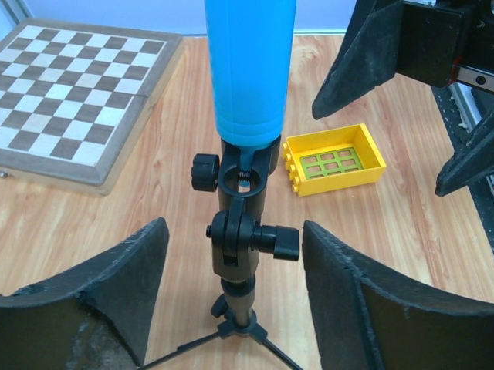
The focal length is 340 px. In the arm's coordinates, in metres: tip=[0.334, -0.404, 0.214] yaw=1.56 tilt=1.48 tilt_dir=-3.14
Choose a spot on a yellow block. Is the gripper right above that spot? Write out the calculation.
Yellow block: at (333, 158)
Where the gripper would land: (233, 227)
Error right in the image: about 0.099 m
Error up in the image: about 0.189 m
Image right, in the arm's axes = (cos(yaw), sin(yaw)) = (cos(1.56), sin(1.56)) = (0.011, 1.000)
Image up, in the arm's axes = (-sin(yaw), cos(yaw)) = (-1.000, 0.011)
Move = error right * image right + error up * image up = 0.099 * (0.011, 1.000) + 0.189 * (-1.000, 0.011) = (-0.188, 0.101) m
New position = tip + move = (0.334, -0.404) + (-0.188, 0.101) = (0.146, -0.303) m
Length of the move = sqrt((-0.188)^2 + 0.101^2) = 0.213 m
Lined up (within 0.02 m)? 0.213 >= 0.02, so no
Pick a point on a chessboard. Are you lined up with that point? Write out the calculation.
Chessboard: at (38, 121)
Where the gripper would land: (233, 227)
Error right in the image: about -0.278 m
Error up in the image: about 0.244 m
Image right, in the arm's axes = (cos(yaw), sin(yaw)) = (cos(1.56), sin(1.56)) = (0.011, 1.000)
Image up, in the arm's axes = (-sin(yaw), cos(yaw)) = (-1.000, 0.011)
Move = error right * image right + error up * image up = -0.278 * (0.011, 1.000) + 0.244 * (-1.000, 0.011) = (-0.247, -0.275) m
New position = tip + move = (0.334, -0.404) + (-0.247, -0.275) = (0.087, -0.679) m
Length of the move = sqrt((-0.247)^2 + (-0.275)^2) = 0.370 m
Lined up (within 0.02 m)? 0.370 >= 0.02, so no
